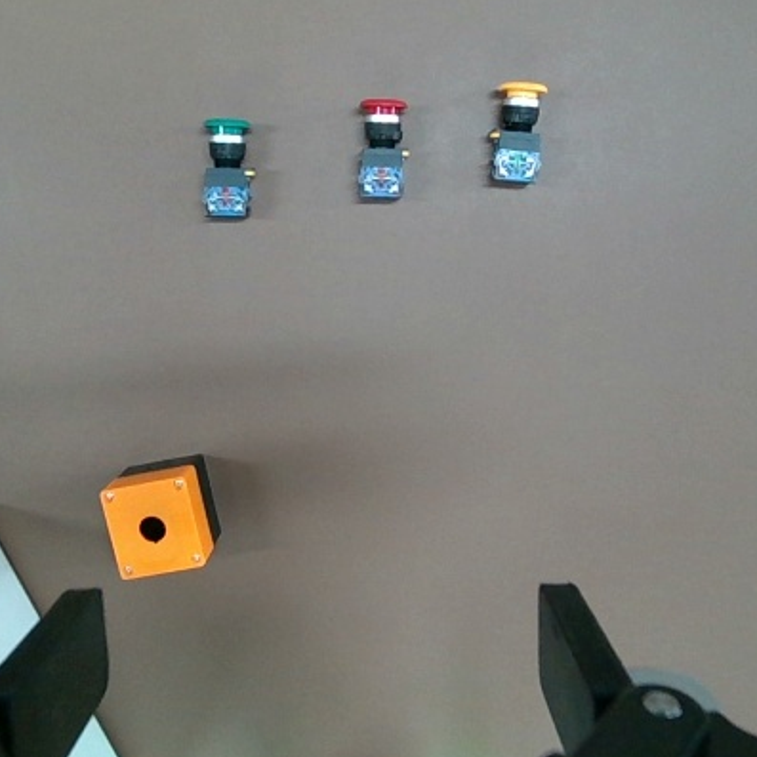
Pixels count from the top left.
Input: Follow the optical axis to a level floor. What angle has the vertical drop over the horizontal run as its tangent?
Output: 78 degrees
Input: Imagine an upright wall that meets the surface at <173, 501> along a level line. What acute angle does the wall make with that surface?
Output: 85 degrees
